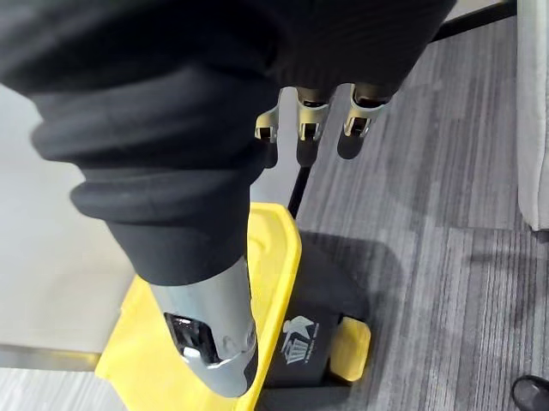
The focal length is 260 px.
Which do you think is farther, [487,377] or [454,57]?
[454,57]

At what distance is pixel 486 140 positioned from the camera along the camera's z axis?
2.006 feet

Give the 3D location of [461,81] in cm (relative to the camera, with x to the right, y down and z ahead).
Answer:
(54.2, -37.1, 71.7)

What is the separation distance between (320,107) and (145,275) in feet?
0.377

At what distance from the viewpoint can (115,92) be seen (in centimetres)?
4.2

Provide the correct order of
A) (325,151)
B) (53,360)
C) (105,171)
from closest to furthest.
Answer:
(105,171), (53,360), (325,151)

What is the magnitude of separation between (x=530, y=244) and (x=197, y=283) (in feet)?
2.183

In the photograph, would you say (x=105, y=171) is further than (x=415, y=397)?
No

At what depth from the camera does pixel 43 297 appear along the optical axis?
16.08 inches

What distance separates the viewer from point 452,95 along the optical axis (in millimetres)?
717

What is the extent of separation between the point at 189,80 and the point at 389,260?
2.219ft

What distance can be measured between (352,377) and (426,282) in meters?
0.254

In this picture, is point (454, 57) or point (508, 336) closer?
point (508, 336)

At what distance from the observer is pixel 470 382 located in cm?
45.2

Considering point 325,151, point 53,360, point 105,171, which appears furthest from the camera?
point 325,151

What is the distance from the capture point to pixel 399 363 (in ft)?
1.731

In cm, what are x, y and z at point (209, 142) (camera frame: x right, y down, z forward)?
(-1.1, -1.4, 5.0)

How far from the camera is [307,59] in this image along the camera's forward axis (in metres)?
0.069

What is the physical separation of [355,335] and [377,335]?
0.189 feet

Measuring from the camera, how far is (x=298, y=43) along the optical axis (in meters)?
0.060

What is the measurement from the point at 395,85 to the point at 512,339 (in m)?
0.584

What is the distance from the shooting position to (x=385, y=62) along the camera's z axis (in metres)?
0.075

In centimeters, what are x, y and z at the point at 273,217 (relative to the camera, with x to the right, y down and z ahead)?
(0.9, 0.3, 35.8)
